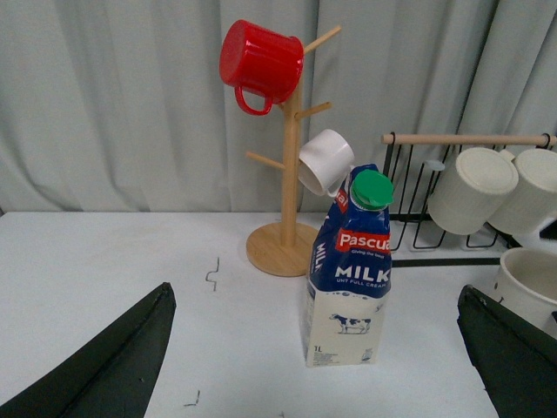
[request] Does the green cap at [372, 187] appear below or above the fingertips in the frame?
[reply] above
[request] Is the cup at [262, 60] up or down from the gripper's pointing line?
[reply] up
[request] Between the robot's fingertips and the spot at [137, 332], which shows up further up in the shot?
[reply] the robot's fingertips
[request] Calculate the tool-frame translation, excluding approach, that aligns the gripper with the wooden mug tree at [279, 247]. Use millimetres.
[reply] left 6 mm, down 235 mm
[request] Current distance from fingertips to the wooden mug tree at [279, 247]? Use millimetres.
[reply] 421 mm
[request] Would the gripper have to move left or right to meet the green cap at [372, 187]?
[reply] right
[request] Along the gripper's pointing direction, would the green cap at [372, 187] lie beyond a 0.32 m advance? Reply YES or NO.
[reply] NO
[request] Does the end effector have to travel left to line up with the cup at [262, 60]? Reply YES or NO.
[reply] YES
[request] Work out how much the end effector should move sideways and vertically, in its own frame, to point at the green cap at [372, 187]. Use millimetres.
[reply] right 63 mm, down 46 mm
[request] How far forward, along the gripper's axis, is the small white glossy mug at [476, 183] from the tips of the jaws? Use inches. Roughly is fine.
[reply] 12 in
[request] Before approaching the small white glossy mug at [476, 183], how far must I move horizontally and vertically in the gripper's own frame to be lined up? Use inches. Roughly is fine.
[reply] right 9 in, down 4 in
